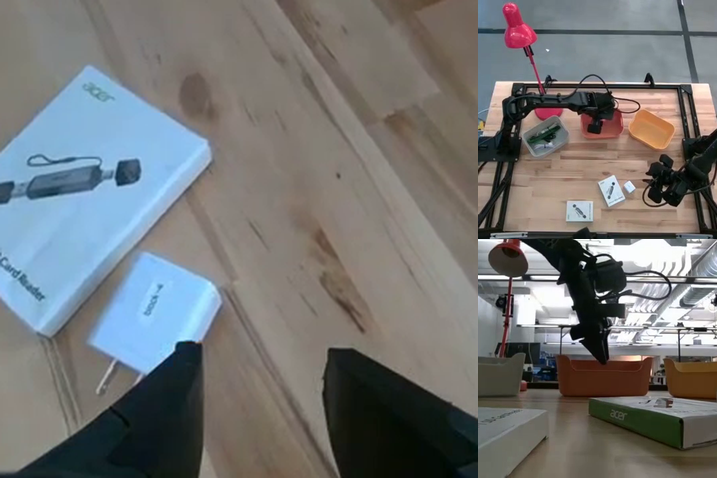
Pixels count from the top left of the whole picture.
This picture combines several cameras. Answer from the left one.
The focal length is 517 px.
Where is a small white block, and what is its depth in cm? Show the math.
Position in the image: (156, 310)
Edges: (128, 367), (186, 268)
Span in the image = √((186 − 128)² + (367 − 268)²) = 115 px
True span ≈ 4.5 cm
Distance from the camera = focal length × true span ÷ span in the image = 517 × 4.5 ÷ 115 = 20.2 cm
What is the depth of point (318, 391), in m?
0.214
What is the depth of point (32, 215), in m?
0.242
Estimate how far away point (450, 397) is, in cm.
20.6
